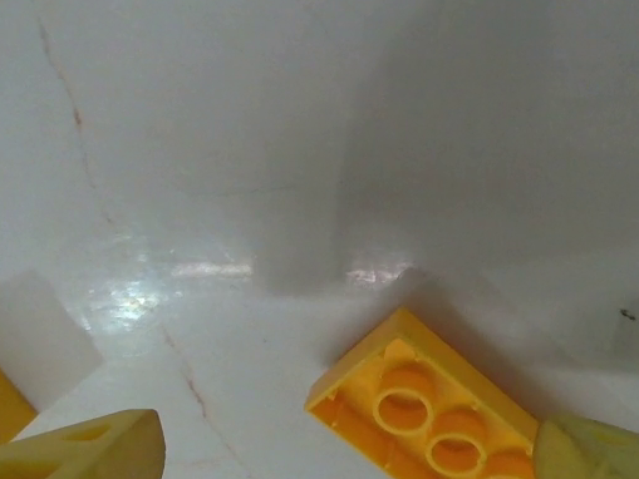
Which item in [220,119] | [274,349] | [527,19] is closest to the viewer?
[527,19]

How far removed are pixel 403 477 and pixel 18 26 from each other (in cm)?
12.8

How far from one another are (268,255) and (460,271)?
42mm

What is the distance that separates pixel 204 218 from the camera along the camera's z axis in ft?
0.366

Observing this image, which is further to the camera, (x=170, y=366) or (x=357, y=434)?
(x=170, y=366)

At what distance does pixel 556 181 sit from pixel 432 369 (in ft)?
0.147

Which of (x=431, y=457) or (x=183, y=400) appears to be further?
(x=183, y=400)

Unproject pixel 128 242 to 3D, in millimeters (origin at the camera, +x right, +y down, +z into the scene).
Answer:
(-45, 1, 120)

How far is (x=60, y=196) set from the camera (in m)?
0.120

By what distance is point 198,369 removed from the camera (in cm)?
13.1

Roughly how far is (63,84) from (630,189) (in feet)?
0.376

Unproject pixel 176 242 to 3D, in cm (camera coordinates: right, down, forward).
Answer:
(-3.3, 0.1, 11.6)

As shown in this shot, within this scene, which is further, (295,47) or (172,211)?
(172,211)

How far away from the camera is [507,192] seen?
92 millimetres

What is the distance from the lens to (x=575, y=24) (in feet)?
0.259

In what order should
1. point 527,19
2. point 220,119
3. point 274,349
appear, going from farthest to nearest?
point 274,349
point 220,119
point 527,19

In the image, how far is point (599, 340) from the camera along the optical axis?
99 millimetres

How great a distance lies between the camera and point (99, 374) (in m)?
0.141

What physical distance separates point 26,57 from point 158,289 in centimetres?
5.7

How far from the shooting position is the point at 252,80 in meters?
0.097

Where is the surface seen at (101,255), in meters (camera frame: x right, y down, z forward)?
(-0.054, 0.004, 0.123)

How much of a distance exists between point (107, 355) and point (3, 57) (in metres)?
0.077

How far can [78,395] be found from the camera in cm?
14.8
